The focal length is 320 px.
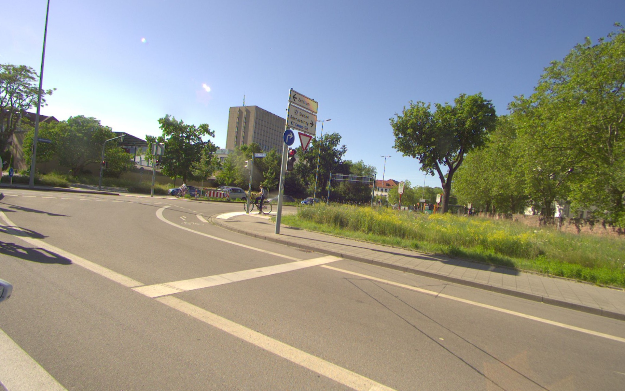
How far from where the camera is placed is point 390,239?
12608 millimetres

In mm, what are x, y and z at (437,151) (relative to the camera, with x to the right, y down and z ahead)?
(9483, -3896, 24687)

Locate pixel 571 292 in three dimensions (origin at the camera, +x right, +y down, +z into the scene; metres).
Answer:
(6.26, 2.06, 7.79)

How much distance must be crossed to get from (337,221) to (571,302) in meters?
9.49

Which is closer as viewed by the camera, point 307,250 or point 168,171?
point 307,250

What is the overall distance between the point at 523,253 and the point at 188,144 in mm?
53715

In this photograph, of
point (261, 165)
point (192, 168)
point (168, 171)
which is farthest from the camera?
point (261, 165)

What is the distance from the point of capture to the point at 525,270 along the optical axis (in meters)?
9.71

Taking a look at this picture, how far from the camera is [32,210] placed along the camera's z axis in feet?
36.1

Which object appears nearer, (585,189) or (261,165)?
(585,189)

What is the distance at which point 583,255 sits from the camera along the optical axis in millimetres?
10432

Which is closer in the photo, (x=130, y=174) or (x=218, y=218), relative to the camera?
(x=218, y=218)

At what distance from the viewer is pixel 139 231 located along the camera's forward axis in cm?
980

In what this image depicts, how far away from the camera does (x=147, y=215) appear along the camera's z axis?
1398 cm

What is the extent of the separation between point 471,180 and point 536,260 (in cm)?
4539

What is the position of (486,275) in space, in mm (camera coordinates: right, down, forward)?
(4717, 1866, 8768)

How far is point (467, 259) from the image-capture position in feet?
34.7

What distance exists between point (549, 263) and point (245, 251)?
379 inches

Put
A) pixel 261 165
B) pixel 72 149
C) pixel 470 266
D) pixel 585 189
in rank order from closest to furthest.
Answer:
1. pixel 470 266
2. pixel 585 189
3. pixel 72 149
4. pixel 261 165

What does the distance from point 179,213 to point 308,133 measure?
800cm

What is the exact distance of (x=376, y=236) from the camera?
13226 millimetres

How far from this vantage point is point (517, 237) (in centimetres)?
1195

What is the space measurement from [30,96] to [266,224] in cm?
5926
